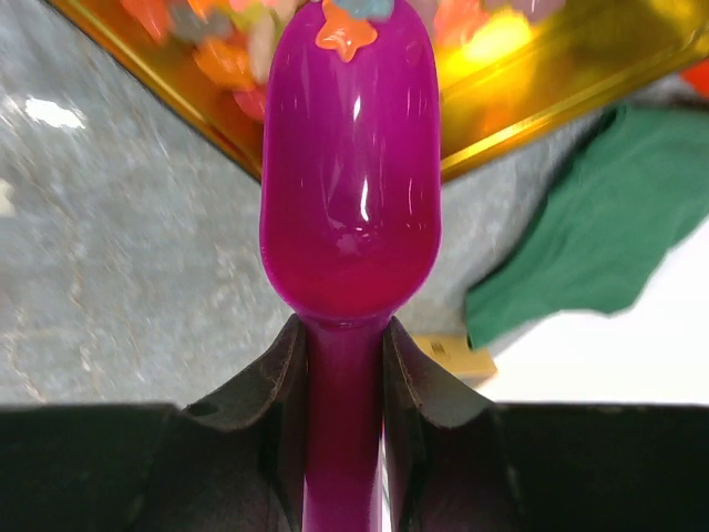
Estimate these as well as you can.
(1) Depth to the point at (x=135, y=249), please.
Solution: Maybe 24.0 cm.
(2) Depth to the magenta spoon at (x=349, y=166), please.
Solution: Maybe 11.1 cm.
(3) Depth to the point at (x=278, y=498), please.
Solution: Maybe 7.3 cm.
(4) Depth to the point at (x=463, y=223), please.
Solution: Maybe 33.0 cm.
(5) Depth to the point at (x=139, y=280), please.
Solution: Maybe 25.9 cm.
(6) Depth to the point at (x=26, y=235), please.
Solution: Maybe 20.9 cm.
